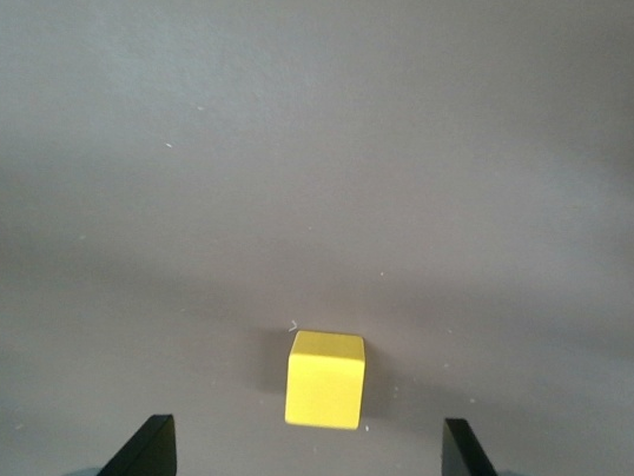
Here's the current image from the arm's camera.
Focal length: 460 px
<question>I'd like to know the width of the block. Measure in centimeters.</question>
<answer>5.0</answer>
